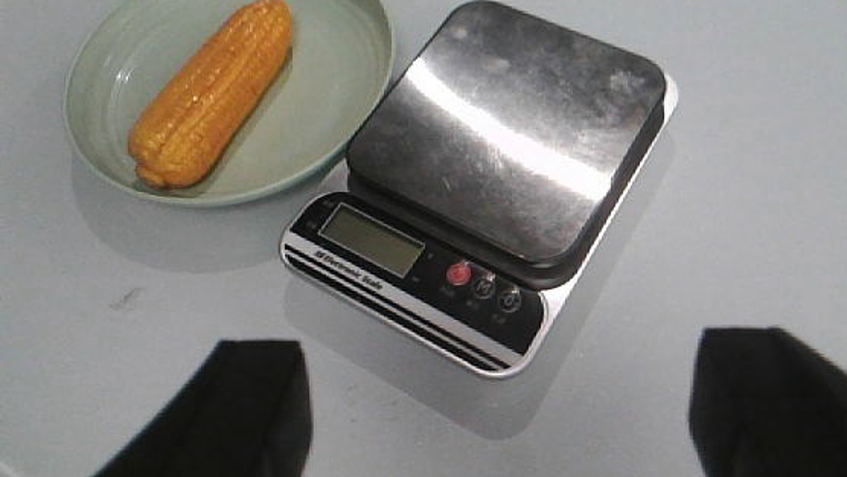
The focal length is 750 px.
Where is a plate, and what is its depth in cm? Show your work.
Location: (326, 89)
Opposite edges: (76, 150), (383, 8)
Size in pixels = sqrt((383 - 76)^2 + (150 - 8)^2) = 338 px
Real size ≈ 19.4 cm
Depth = focal length * real size / size in pixels = 750 * 19.4 / 338 = 43.0 cm
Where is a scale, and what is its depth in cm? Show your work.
Location: (468, 203)
Opposite edges: (373, 110), (599, 238)
Size in pixels = sqrt((599 - 373)^2 + (238 - 110)^2) = 260 px
Real size ≈ 14.1 cm
Depth = focal length * real size / size in pixels = 750 * 14.1 / 260 = 40.7 cm
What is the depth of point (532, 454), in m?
0.348
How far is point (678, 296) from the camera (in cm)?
38.4
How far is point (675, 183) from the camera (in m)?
0.420
